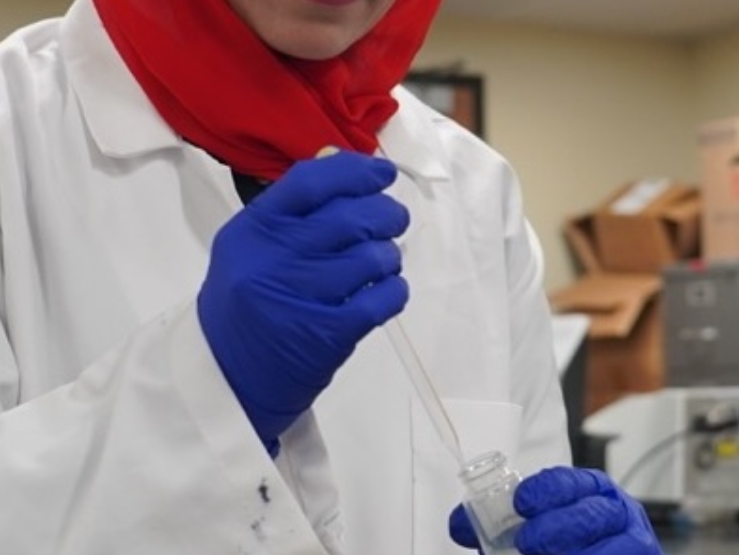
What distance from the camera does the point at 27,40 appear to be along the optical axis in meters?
1.16

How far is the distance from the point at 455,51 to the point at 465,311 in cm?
503

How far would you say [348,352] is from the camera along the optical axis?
32.4 inches

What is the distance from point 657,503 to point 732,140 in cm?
312

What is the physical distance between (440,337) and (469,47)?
5073 millimetres

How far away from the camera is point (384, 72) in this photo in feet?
3.94

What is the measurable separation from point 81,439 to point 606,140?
571 centimetres

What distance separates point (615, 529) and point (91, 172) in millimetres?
405

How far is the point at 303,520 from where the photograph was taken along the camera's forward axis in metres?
0.83

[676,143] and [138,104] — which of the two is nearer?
[138,104]

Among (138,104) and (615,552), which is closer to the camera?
(615,552)

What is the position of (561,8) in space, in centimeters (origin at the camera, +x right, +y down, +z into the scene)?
(70, -97, 597)

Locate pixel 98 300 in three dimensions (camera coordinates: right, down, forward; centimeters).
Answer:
(-17, 1, 104)

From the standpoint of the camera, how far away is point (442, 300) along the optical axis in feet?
3.83

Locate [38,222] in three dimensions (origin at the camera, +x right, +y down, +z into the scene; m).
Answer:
(-0.21, -0.03, 1.05)

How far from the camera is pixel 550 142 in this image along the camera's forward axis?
6.28 m

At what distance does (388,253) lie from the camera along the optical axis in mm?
873

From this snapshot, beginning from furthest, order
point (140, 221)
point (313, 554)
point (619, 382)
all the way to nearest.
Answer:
point (619, 382), point (140, 221), point (313, 554)

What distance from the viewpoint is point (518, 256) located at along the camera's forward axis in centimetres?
127

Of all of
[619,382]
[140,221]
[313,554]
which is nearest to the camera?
[313,554]

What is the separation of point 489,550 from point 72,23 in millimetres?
489

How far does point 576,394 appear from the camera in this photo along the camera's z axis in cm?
264

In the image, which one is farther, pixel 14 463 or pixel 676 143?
pixel 676 143
